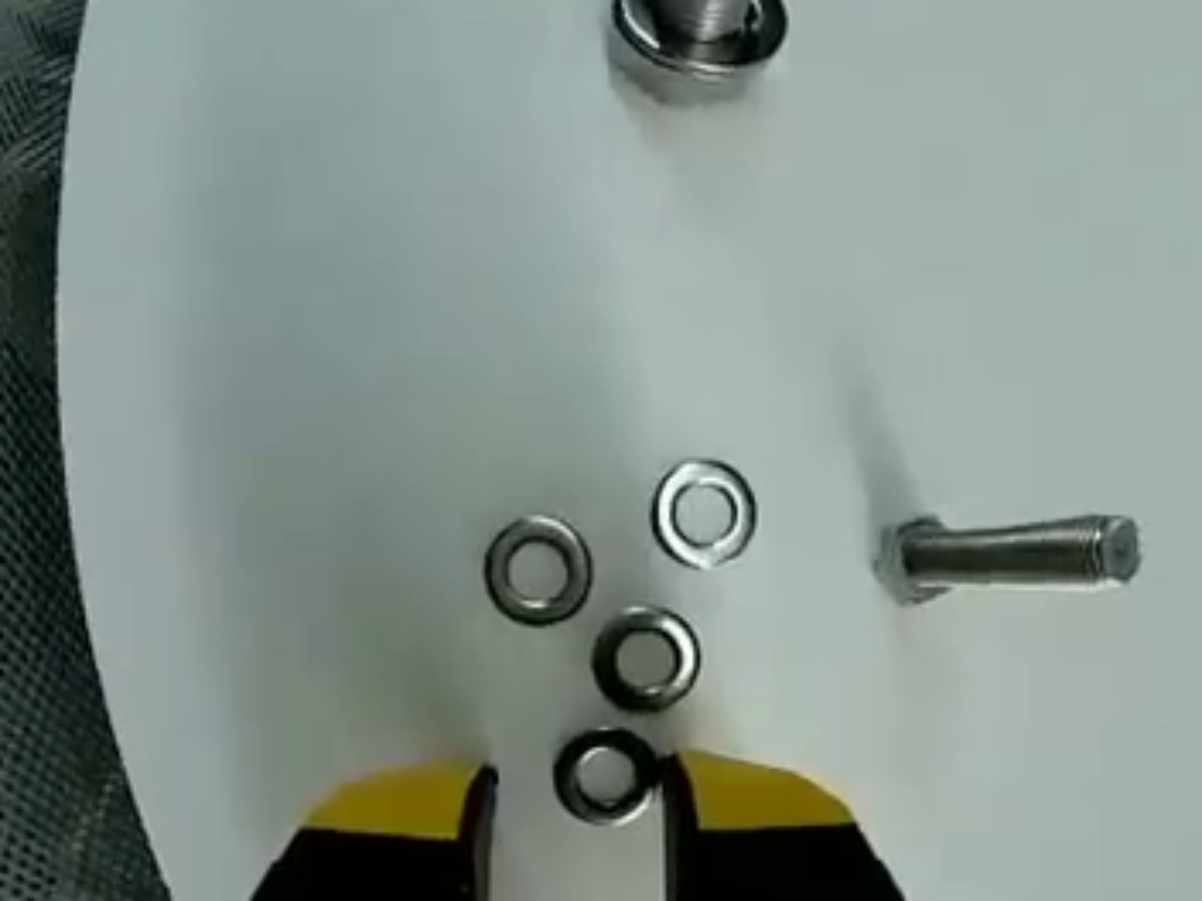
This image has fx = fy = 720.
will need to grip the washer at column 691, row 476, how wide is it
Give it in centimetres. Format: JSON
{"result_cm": 1.9}
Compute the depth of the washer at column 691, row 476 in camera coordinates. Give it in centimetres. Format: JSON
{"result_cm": 12.9}
